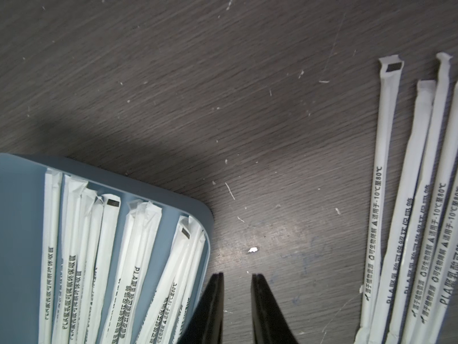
Side offset from my fingertips to the mid-counter storage box located at x=19, y=175?
A. left by 19.2cm B. right by 19.2cm
Answer: A.
Distance the end effector must still advance to draw even with the mid-counter storage box located at x=19, y=175?
A. 8.1cm B. 3.8cm C. 1.8cm
Answer: A.
Looking at the wrist feed, should the fingers be moved up or down to point at the mid-counter storage box located at x=19, y=175?
A. up B. down
Answer: A.
